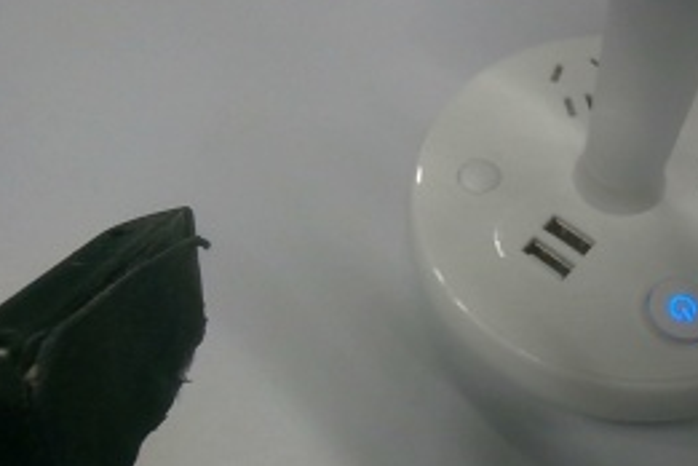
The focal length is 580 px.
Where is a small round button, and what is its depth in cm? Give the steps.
Location: (683, 314)
Edges: (675, 339), (689, 282)
Size in pixels = √((689 − 675)² + (339 − 282)²) = 59 px
Physical size ≈ 1.5 cm
Distance = focal length × physical size ÷ size in pixels = 580 × 1.5 ÷ 59 = 14.7 cm
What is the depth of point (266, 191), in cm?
20.7
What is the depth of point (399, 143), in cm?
21.2
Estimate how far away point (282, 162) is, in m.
0.214
